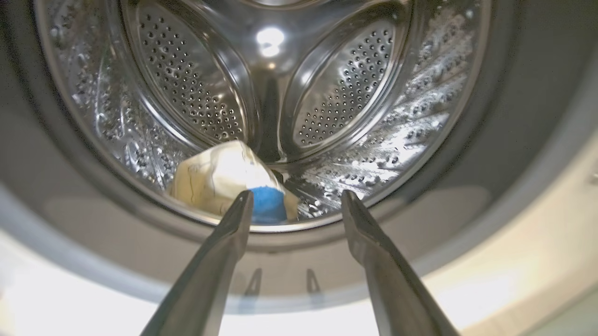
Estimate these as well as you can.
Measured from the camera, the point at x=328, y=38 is 0.40 meters away.
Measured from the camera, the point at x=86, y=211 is 0.16 meters away.
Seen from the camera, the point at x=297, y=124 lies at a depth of 0.48 meters.
